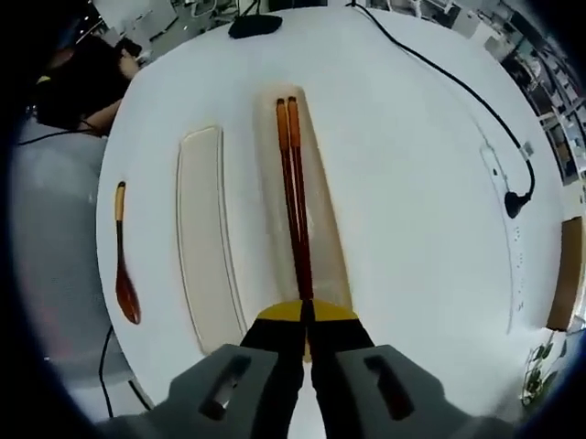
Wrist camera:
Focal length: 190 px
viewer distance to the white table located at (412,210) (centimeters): 15.7
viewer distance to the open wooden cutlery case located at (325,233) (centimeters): 15.4
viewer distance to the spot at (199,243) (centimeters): 15.8
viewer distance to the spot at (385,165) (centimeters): 16.6
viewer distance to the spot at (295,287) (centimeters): 14.7
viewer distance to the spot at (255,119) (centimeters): 18.0
